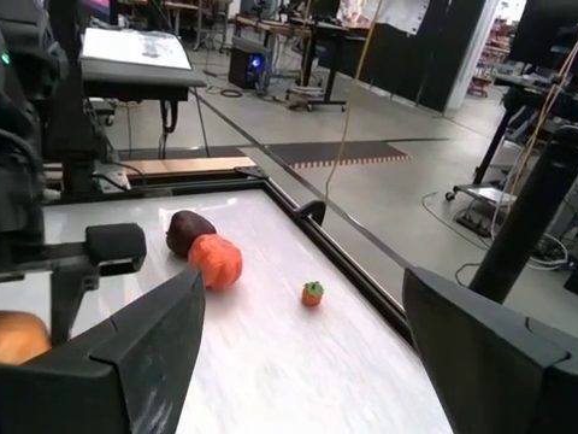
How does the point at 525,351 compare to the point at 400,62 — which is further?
the point at 400,62

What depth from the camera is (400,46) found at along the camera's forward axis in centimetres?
564.9

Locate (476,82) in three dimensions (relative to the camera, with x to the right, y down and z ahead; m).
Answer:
(2.669, -1.920, 5.747)

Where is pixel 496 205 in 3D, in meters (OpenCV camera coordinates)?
(1.487, -0.081, 2.892)

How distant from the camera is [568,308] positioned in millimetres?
2236

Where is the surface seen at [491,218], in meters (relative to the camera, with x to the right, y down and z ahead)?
(1.478, 0.014, 2.941)

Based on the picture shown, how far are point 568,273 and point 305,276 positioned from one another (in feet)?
8.61

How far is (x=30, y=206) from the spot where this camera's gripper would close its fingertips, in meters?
0.21

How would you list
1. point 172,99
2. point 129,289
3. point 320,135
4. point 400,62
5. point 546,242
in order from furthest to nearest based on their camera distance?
point 400,62 > point 320,135 > point 546,242 > point 172,99 > point 129,289

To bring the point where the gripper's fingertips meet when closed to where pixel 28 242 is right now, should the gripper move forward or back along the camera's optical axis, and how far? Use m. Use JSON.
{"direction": "forward", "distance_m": 0.140}

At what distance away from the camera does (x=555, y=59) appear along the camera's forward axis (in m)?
2.70

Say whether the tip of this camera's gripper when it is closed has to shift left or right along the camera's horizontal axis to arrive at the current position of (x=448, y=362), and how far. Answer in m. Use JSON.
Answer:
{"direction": "right", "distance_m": 0.031}

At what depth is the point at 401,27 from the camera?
5367mm

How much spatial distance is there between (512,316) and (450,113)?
19.948ft

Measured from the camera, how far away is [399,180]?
134.52 inches

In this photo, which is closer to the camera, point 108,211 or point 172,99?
point 108,211

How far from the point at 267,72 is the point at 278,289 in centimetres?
507.8

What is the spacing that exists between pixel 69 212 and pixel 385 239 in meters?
2.10

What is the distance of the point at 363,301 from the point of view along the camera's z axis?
603 mm

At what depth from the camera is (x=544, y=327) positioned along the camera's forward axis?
7.3 centimetres

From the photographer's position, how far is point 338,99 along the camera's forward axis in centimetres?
548.1

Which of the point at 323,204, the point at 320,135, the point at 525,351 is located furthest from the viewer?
the point at 320,135

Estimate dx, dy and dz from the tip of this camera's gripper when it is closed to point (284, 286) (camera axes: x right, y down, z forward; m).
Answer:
(-0.011, 0.087, 0.490)

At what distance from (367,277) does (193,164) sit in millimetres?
510

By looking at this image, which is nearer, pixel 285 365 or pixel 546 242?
pixel 285 365

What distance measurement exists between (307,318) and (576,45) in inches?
108.76

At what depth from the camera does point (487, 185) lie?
337.7 centimetres
